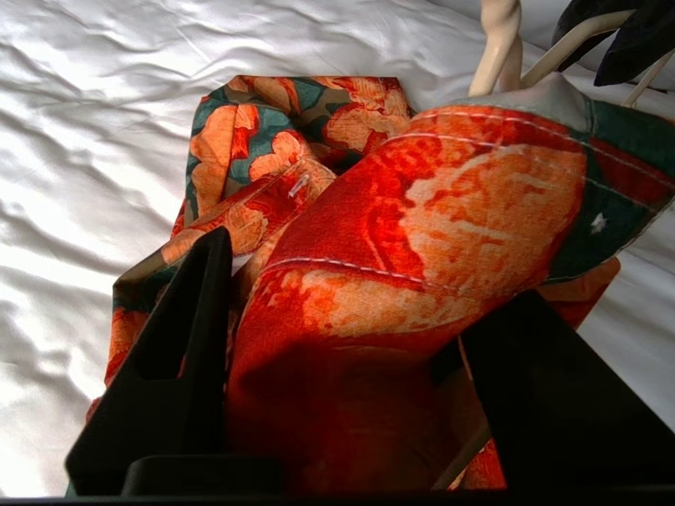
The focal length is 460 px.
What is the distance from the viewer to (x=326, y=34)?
44.3cm

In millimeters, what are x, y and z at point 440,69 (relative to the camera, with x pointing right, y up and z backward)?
(91, 165, -425)

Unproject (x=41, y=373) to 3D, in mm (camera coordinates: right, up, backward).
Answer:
(-187, -77, -270)

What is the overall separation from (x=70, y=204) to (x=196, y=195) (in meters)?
0.107

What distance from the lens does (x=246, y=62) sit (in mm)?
423

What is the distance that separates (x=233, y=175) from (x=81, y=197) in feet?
0.398

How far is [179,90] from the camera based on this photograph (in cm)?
40.7

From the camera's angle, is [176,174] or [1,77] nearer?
[176,174]

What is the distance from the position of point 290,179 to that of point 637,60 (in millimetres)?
180

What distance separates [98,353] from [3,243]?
12.4 cm

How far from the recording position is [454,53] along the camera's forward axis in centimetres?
43.7

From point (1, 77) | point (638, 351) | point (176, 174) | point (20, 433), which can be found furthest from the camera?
point (1, 77)

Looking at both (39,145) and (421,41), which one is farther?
(421,41)

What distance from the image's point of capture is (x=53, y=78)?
0.409 meters

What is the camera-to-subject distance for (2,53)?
1.382 ft

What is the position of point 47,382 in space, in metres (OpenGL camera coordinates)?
(-0.182, -0.081, -0.268)

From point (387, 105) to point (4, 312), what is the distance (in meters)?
0.322

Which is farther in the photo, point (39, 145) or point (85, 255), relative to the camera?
point (39, 145)

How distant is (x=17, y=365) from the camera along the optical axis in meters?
0.272

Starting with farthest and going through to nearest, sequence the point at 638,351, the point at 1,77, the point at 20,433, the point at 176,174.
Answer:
the point at 1,77
the point at 176,174
the point at 638,351
the point at 20,433

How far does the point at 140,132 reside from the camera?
1.226ft

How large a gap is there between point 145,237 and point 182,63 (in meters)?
0.196

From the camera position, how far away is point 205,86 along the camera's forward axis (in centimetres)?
41.0
